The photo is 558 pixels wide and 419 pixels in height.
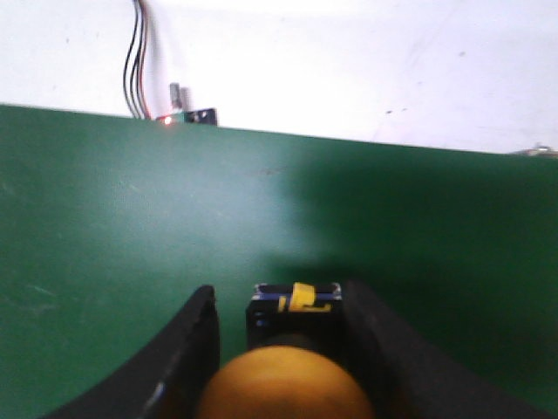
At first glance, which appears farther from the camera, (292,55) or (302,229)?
(292,55)

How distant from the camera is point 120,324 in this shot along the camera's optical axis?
18.8 cm

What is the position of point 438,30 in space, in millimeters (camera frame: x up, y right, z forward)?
(93, 89, 238)

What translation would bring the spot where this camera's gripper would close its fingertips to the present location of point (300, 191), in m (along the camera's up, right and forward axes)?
(0.035, 0.007, 0.061)

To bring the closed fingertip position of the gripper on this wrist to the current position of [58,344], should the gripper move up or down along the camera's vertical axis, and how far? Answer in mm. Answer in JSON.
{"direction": "down", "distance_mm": 32}

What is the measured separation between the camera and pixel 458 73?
23.7 centimetres

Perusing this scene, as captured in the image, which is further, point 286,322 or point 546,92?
point 546,92

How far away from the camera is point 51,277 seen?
0.19 metres

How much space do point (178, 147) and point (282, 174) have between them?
0.151 feet

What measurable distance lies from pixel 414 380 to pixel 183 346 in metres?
0.04

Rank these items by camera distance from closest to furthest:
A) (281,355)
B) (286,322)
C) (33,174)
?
1. (281,355)
2. (286,322)
3. (33,174)

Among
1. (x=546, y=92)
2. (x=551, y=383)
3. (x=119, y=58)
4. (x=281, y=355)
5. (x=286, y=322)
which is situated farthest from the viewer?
(x=119, y=58)

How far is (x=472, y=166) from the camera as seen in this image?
0.554 ft

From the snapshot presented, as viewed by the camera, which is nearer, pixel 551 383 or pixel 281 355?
pixel 281 355

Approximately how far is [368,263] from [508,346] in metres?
0.06

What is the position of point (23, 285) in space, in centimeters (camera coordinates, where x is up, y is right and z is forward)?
(-3.8, -11.2, 19.3)

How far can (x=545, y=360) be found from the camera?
0.17m

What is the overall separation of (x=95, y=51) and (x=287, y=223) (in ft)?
0.56

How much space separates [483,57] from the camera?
0.24 m

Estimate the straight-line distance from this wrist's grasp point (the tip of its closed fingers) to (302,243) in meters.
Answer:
0.06

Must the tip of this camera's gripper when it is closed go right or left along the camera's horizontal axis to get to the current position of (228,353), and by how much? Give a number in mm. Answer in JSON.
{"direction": "left", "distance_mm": 23}

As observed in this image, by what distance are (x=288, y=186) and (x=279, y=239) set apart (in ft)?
0.07

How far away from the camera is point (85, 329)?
0.19 meters

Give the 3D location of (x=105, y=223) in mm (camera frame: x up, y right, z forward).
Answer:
(-11, -75, 188)

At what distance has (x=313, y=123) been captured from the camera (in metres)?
0.25

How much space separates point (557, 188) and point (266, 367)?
0.14m

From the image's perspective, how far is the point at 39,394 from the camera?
193mm
